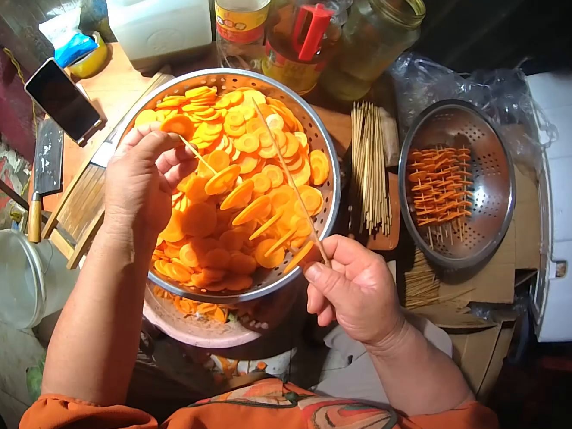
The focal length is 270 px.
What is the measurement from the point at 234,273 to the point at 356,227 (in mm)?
224

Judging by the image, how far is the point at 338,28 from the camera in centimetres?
33.0

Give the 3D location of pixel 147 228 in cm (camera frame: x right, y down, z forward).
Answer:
(-12.6, 1.5, 22.0)

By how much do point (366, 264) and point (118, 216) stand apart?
0.738 ft

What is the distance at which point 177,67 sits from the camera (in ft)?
1.38

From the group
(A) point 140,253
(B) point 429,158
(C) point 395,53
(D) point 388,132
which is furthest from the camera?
(B) point 429,158

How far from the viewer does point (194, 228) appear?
13.82 inches

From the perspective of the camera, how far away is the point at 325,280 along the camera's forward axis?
228 millimetres

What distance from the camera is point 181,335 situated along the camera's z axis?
50.0cm

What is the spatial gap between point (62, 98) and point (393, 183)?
1.14 meters

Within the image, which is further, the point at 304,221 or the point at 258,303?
the point at 258,303

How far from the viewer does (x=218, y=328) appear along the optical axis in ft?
1.87

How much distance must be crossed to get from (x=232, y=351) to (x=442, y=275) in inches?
26.23

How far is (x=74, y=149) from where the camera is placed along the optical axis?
387mm

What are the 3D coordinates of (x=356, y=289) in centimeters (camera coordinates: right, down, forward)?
(6.1, 6.5, 21.7)

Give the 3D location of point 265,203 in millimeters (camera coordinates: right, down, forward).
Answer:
(-19, -10, 251)

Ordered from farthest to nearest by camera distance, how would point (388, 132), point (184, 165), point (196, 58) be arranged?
point (388, 132), point (196, 58), point (184, 165)

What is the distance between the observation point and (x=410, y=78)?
55.6cm

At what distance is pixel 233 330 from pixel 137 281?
1.288ft

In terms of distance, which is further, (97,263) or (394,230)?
(394,230)

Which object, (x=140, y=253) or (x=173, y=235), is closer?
(x=140, y=253)

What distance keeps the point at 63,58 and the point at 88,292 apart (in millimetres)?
488

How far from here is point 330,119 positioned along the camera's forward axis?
48.0 cm
